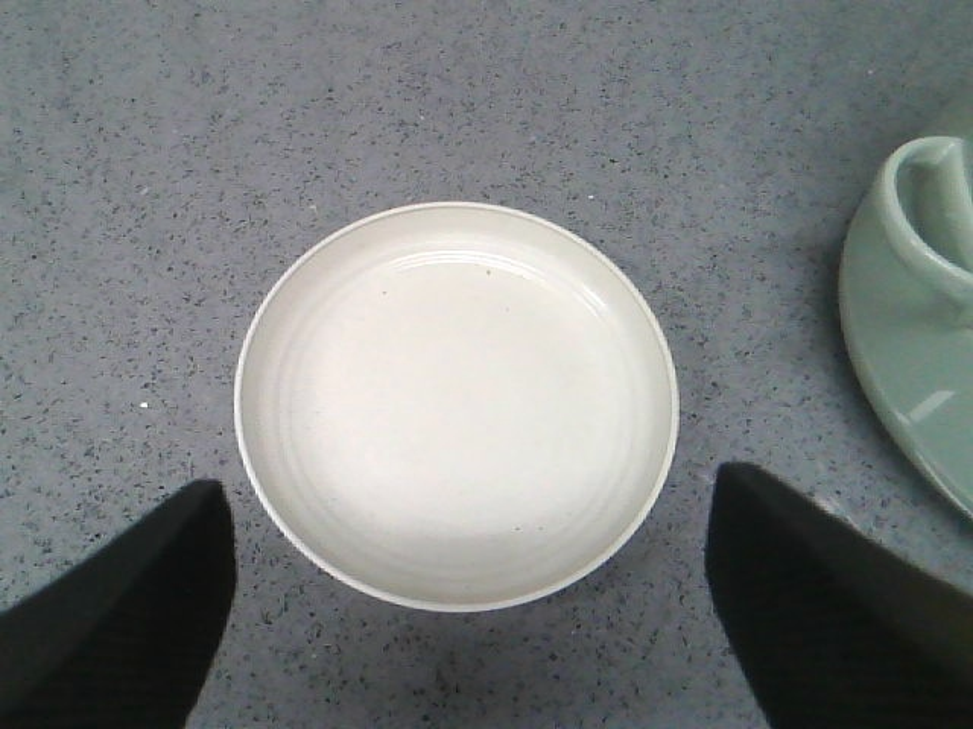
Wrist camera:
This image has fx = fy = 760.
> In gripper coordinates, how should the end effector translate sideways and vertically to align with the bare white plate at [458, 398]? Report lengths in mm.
It's 1mm to the left and 84mm down in the gripper's frame.
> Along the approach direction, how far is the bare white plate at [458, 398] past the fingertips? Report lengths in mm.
About 211mm, forward only.
